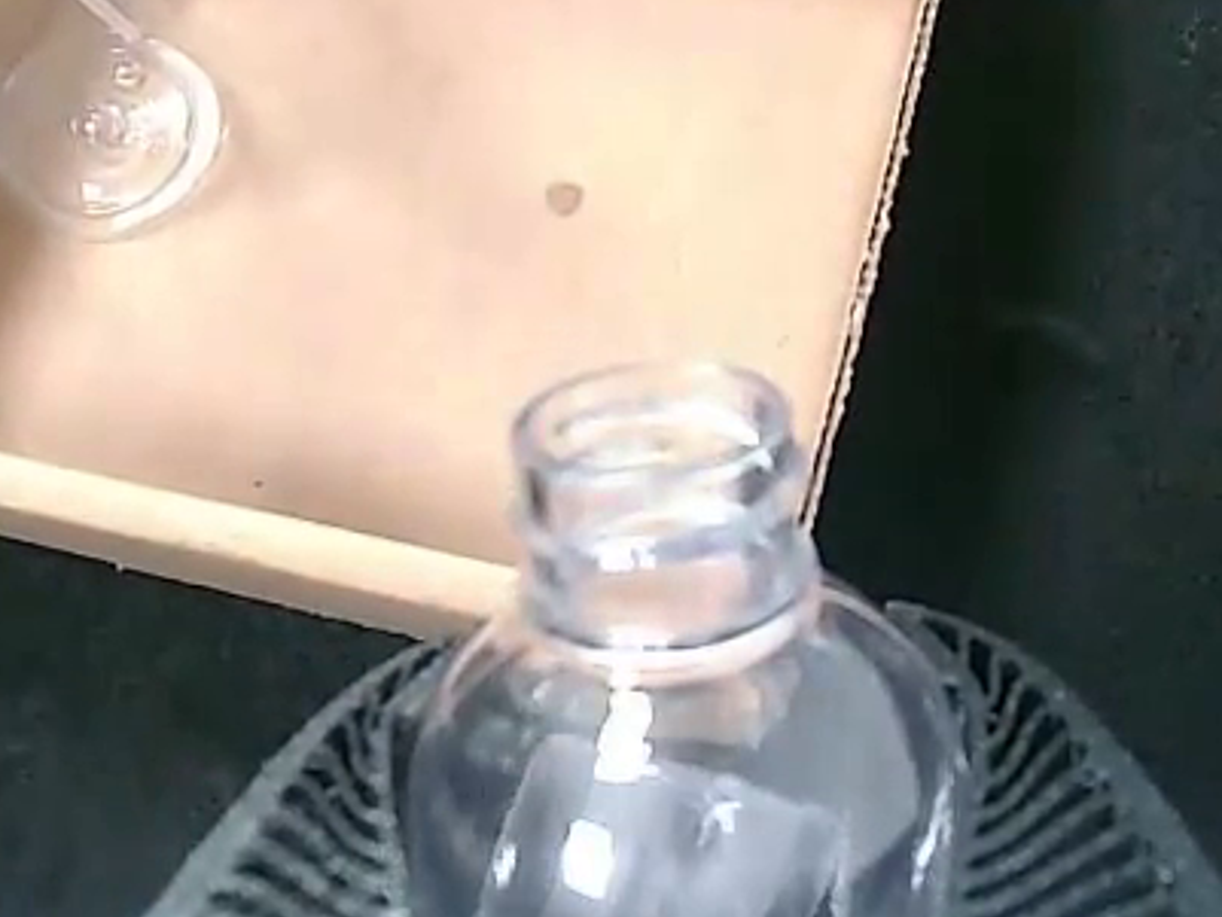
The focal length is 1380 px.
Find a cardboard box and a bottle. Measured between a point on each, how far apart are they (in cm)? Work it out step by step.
Cardboard box: pixel (568, 83), depth ≈ 23.2 cm
Bottle: pixel (684, 805), depth ≈ 10.3 cm
Offset in the image plane ≈ 9.5 cm
Depth offset = 23.2 - 10.3 = 12.9 cm
Distance = √(offset in the image plane² + depth offset²) = √(9.5² + 12.9²) = 16.0 cm
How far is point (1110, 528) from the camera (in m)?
0.211
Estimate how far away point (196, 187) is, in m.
0.228
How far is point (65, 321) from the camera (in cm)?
22.3
